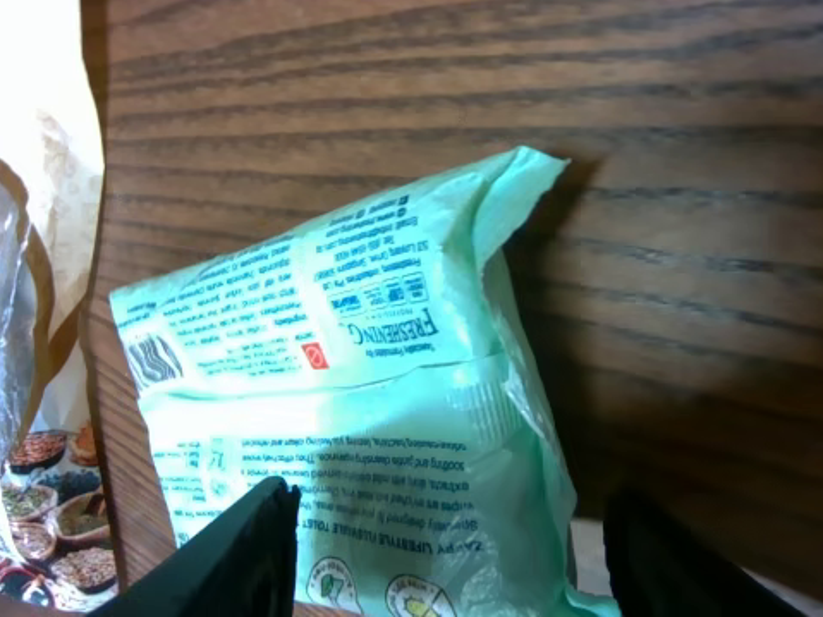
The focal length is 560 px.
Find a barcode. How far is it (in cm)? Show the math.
Position in the image: (152, 360)
Edge pixels: (146, 338), (160, 382)
Span in the image = sqrt((160 - 146)**2 + (382 - 338)**2) = 46 px
True span ~ 1.0 cm
Depth = focal length * true span / span in the image = 560 * 1.0 / 46 = 12.2 cm
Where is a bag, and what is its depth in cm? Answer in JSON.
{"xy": [11, 133], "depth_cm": 15.4}
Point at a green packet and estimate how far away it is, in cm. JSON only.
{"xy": [330, 361], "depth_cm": 9.3}
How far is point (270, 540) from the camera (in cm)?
8.2
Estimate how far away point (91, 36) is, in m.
0.148
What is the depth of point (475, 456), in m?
0.081
